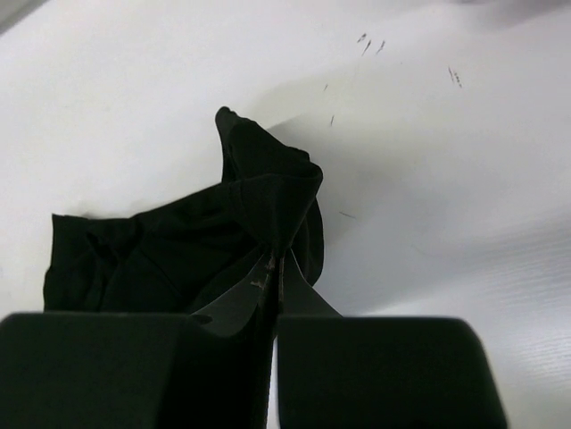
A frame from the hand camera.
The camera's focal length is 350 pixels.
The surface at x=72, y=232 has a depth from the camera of 43.6 centimeters.
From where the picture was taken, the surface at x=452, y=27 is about 32.0 centimeters away.
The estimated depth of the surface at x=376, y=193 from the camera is 33.3 centimeters.
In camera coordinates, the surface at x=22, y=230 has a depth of 49.6 centimeters.
